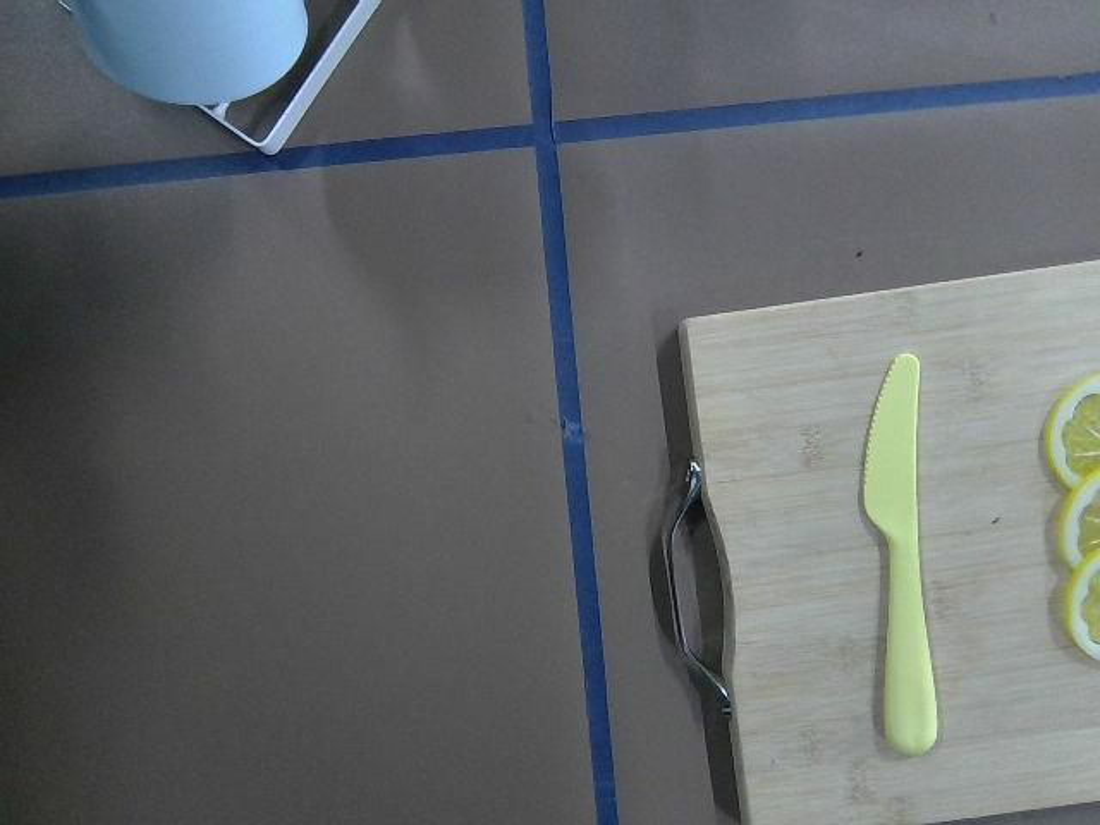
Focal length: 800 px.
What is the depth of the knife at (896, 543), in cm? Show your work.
Actual size ≈ 17.1 cm
Opposite edges: (887, 372), (908, 755)
Apparent size = √((908 - 887)² + (755 - 372)²) = 384 px
Depth = focal length · actual size / apparent size = 800 · 17.1 / 384 = 35.6 cm
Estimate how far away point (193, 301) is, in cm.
36.3
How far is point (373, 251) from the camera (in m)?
0.363
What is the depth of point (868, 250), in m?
0.362
